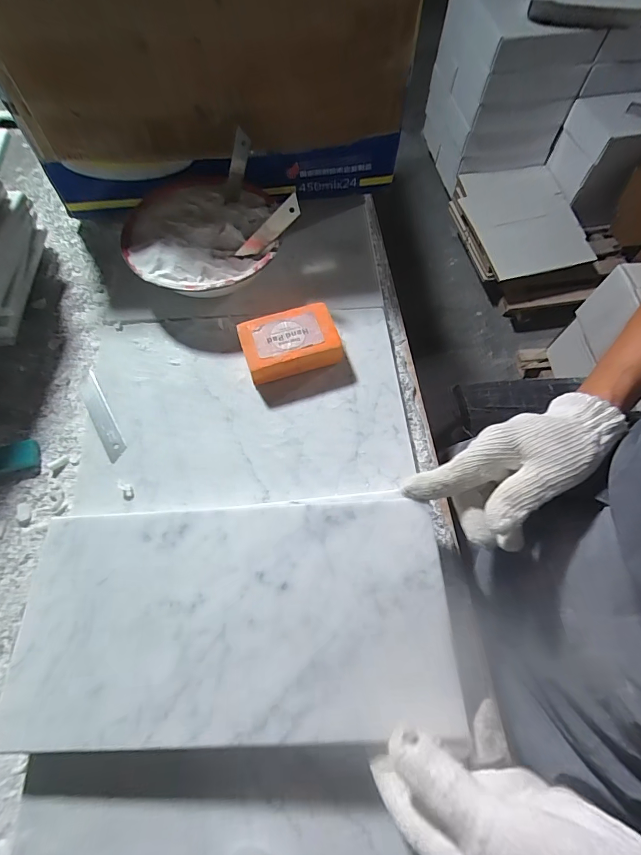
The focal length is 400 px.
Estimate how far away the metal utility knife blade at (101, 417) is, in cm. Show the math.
Edges: (85, 380), (119, 458)
True size: about 8.1 cm
Size in the image = sqrt((119 - 85)^2 + (458 - 380)^2) = 85 px
Depth = focal length * true size / size in the image = 400 * 8.1 / 85 = 38.1 cm
